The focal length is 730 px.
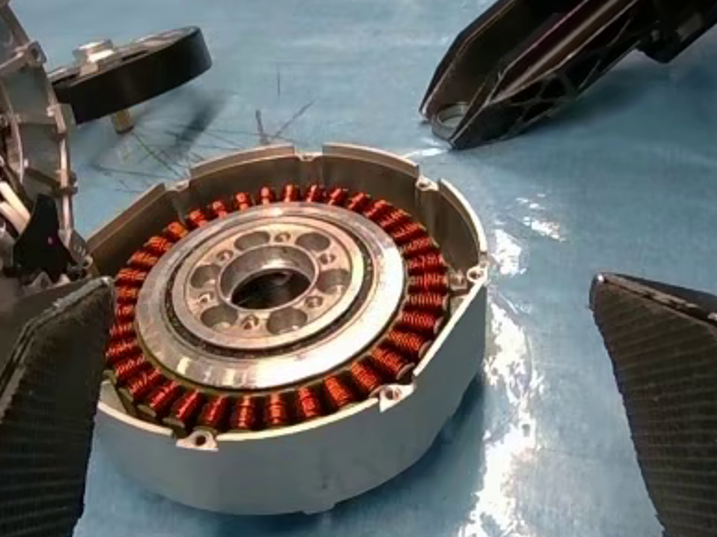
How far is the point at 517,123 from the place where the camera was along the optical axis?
0.802 feet

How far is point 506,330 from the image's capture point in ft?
0.592

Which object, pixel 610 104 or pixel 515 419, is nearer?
pixel 515 419

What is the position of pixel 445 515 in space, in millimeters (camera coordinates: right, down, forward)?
(17, 49, 146)

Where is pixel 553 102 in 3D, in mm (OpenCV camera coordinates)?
(63, -54, 242)

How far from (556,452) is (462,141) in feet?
0.392

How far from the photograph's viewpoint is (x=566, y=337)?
17.7 cm

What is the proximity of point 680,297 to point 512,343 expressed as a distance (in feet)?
0.292

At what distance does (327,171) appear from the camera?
0.624 feet

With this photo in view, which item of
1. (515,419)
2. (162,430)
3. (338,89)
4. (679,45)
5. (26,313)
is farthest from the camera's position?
(338,89)

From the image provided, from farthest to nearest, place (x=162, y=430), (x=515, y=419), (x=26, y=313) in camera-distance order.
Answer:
(x=515, y=419), (x=162, y=430), (x=26, y=313)

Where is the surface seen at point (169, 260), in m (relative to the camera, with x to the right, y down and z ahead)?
(-0.045, -0.002, 0.168)

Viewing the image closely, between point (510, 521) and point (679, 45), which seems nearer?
point (510, 521)

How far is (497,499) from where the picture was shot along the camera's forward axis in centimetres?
14.7

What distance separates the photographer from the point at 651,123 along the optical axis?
247 mm

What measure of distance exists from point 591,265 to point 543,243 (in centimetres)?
1.4

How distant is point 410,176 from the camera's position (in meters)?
0.177

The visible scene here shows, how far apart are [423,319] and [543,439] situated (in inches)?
1.47

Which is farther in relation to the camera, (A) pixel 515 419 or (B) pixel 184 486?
(A) pixel 515 419

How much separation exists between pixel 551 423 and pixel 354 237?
0.058 metres

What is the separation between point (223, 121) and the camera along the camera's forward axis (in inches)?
10.97

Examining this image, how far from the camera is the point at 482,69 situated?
260mm
